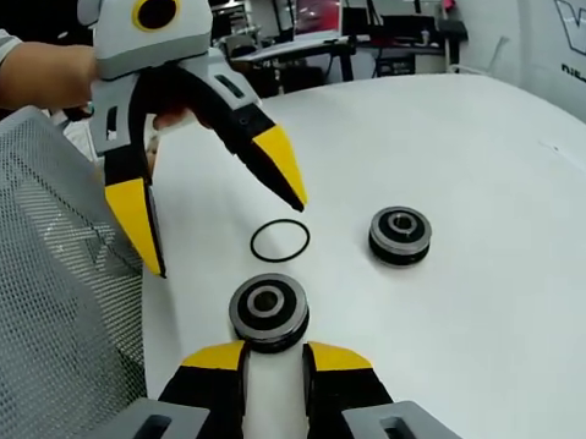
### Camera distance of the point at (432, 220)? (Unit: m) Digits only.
0.181

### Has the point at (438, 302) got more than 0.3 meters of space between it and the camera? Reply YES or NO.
NO

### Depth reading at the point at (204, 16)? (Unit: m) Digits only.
0.118

